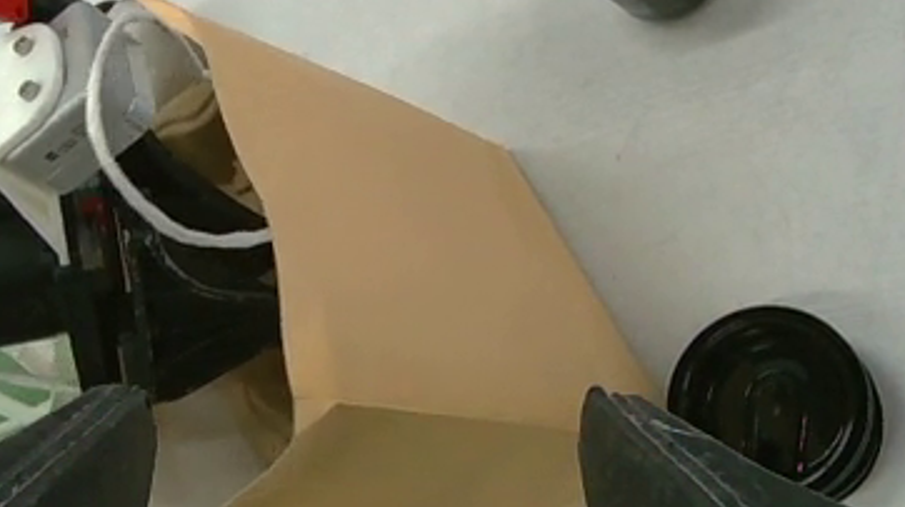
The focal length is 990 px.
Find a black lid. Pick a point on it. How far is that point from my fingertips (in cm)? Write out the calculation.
Where the fingertips would meet: at (348, 362), depth ≈ 14.9 cm
Black lid: at (768, 380), depth ≈ 44.1 cm
Ahead = object depth - fingertip depth = 44.1 - 14.9 = 29.2 cm
Right of the fingertips ≈ 18.3 cm
Down from the fingertips ≈ 4.5 cm
Distance = √(ahead² + right² + down²) = √(29.2² + 18.3² + 4.5²) = 34.8 cm
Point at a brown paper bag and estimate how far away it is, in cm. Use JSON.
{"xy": [448, 330], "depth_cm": 37.0}
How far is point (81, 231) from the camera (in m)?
0.307
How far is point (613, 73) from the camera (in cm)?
57.5
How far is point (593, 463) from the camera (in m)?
0.147
